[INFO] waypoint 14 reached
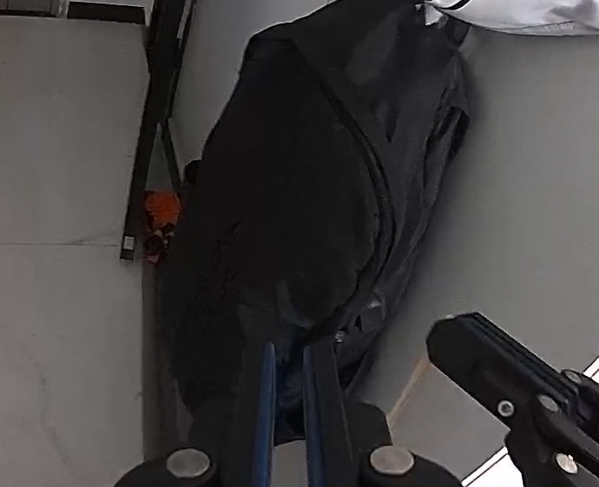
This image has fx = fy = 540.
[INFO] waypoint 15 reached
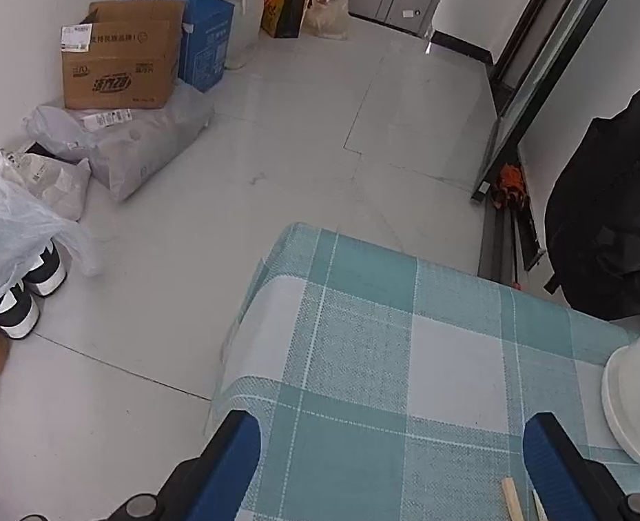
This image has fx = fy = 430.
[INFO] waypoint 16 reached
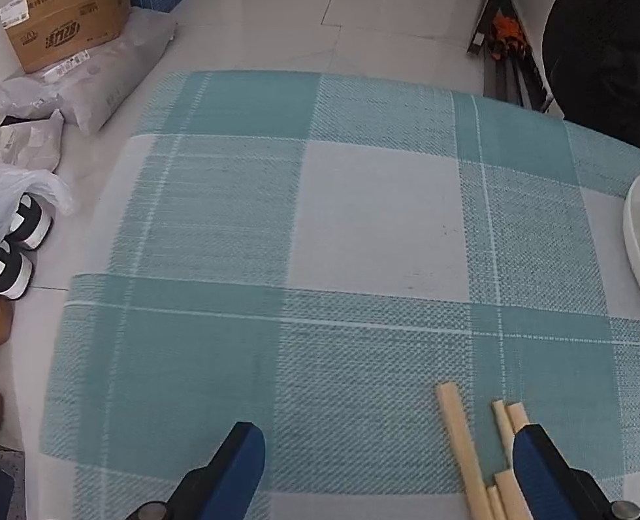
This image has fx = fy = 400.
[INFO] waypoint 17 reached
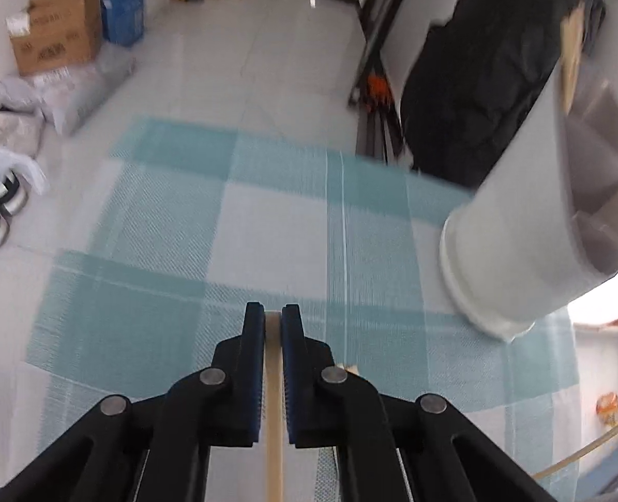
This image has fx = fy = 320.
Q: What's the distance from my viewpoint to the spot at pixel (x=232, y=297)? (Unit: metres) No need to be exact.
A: 0.18m from the camera.
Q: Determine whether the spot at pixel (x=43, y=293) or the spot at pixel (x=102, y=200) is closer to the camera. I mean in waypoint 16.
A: The spot at pixel (x=102, y=200), it seems.
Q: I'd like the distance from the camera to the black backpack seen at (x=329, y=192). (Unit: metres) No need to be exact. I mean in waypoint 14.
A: Somewhere near 0.36m.
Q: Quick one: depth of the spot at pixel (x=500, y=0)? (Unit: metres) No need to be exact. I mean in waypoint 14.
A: 0.27m from the camera.
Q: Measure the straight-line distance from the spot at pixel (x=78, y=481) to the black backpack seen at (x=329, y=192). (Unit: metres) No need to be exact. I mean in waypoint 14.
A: I get 0.67m.
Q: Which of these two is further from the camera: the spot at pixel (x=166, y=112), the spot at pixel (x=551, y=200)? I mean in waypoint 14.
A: The farther one is the spot at pixel (x=166, y=112).
